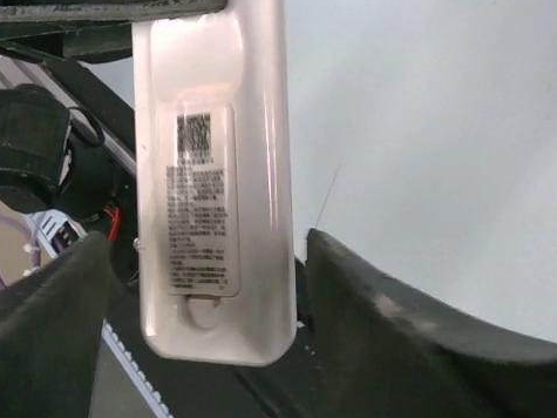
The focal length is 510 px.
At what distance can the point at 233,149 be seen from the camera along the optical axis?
14.8 centimetres

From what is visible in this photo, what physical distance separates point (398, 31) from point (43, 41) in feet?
0.958

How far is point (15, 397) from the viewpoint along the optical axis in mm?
74

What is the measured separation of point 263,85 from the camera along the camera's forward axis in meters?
0.146

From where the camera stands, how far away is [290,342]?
0.521 feet

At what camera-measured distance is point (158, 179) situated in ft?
0.515

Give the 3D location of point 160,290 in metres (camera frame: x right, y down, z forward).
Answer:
(-0.039, 0.026, 0.161)

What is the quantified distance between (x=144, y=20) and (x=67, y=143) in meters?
0.303

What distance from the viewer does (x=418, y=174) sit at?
1.164ft

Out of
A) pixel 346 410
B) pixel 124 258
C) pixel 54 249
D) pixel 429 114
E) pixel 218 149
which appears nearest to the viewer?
pixel 346 410

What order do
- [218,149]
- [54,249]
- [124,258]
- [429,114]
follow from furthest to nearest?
1. [54,249]
2. [124,258]
3. [429,114]
4. [218,149]

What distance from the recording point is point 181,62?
0.147 meters

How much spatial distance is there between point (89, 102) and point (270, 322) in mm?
448

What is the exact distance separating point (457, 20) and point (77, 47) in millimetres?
294

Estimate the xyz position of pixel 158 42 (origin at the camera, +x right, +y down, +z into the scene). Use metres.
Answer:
(-0.036, -0.050, 0.147)

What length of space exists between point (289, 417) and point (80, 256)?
26.3cm

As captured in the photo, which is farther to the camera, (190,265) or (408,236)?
(408,236)

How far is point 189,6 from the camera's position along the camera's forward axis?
0.137 metres

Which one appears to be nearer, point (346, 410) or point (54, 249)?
point (346, 410)

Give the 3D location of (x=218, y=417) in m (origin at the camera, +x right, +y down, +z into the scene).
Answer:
(-0.043, 0.146, 0.358)

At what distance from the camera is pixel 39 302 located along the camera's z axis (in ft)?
0.284

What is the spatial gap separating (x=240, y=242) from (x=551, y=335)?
22.5cm

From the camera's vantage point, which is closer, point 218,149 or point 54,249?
point 218,149
